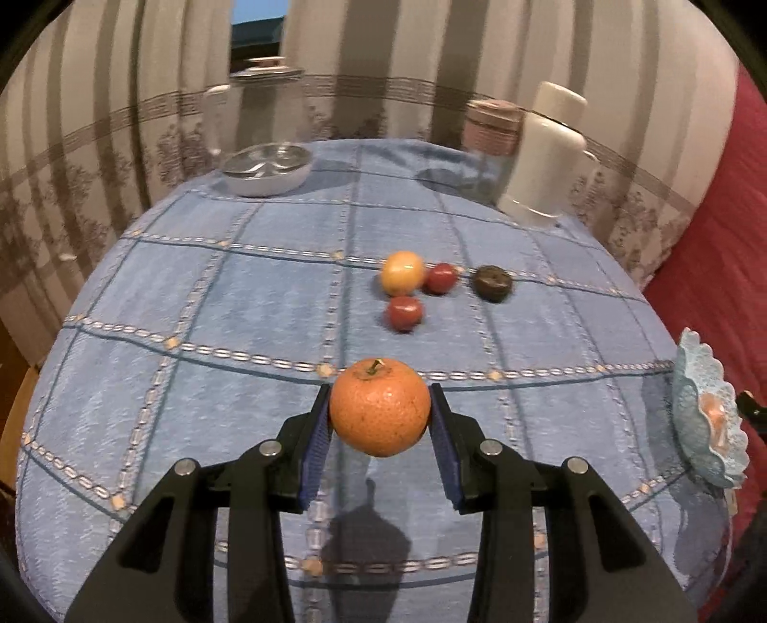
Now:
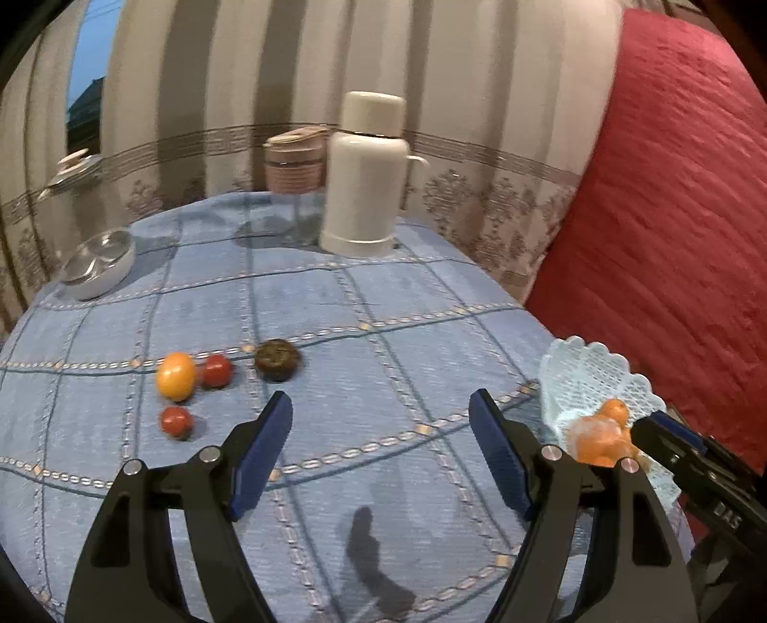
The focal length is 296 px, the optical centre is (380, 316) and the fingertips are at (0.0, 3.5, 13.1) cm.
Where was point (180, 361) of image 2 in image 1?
[411, 260]
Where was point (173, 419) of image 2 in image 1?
[414, 309]
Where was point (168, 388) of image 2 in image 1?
[398, 281]
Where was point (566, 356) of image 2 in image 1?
[687, 346]
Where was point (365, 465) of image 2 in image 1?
[565, 383]
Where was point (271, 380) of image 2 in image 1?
[486, 299]
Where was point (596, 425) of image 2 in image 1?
[710, 400]
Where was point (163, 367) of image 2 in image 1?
[388, 263]
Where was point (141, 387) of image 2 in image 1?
[348, 278]
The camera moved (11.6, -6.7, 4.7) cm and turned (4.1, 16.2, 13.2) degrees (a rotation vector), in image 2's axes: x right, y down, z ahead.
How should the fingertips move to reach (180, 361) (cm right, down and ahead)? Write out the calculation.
In image 1: (411, 260)
Lens distortion: too large to triangulate
Estimated depth: about 20.5 cm
Right of the camera: about -16.9 cm
Down from the camera: about 3.8 cm
Offset = (right, down, depth) - fingertips = (-16.9, 3.8, 20.5) - (0.0, 3.5, 13.1) = (-16.9, 0.3, 7.4) cm
Between the fingers? no
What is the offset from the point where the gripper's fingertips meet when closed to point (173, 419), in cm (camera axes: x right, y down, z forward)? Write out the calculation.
In image 1: (414, 309)
Lens distortion: too large to triangulate
Estimated depth: about 17.3 cm
Right of the camera: about -15.7 cm
Down from the camera: about 7.9 cm
Offset = (right, down, depth) - fingertips = (-15.7, 7.9, 17.3) - (0.0, 3.5, 13.1) = (-15.7, 4.4, 4.2) cm
Between the fingers? no
